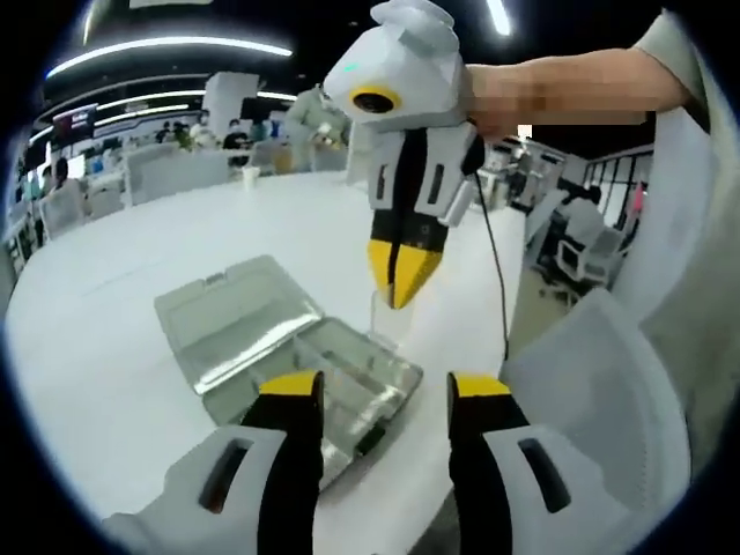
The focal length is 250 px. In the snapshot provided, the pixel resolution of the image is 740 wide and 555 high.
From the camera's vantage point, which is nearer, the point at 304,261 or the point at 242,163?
the point at 304,261

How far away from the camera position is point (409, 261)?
157 mm

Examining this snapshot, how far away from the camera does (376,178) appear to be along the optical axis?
173 mm

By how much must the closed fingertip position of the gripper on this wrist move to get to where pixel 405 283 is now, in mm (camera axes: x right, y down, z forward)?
(19, -41, 37)

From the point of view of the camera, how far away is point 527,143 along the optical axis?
4365 mm

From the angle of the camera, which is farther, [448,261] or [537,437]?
[448,261]

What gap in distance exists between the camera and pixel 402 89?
99mm

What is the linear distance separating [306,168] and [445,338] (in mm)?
1436

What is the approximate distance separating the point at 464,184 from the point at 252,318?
230 mm

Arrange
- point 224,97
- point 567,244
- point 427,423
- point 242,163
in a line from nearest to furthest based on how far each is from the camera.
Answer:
point 427,423 → point 567,244 → point 242,163 → point 224,97

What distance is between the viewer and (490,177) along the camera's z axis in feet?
3.705

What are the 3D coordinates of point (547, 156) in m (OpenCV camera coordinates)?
(3.768, -2.533, 4.174)

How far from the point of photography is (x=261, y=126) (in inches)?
111.39

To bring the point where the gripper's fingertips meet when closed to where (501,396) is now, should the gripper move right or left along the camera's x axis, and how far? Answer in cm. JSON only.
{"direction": "right", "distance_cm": 4.9}

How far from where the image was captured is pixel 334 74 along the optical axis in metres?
0.102

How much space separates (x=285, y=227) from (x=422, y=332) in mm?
424

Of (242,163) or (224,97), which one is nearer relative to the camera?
(242,163)

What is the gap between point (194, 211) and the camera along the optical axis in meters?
0.594

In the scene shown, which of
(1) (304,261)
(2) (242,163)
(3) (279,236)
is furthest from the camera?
(2) (242,163)

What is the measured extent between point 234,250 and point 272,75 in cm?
460.7

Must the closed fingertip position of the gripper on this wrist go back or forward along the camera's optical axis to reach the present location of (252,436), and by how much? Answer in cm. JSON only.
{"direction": "back", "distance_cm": 6.9}

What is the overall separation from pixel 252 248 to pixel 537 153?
19.710 ft

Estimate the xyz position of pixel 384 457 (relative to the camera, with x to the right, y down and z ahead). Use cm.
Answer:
(0.4, 16.5, 16.9)

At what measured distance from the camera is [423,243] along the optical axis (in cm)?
15.1

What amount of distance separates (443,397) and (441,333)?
0.106 metres

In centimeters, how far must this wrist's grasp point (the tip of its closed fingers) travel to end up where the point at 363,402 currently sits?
7.3

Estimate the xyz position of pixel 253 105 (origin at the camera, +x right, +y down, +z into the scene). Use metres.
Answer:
(-1.846, -2.379, 2.648)
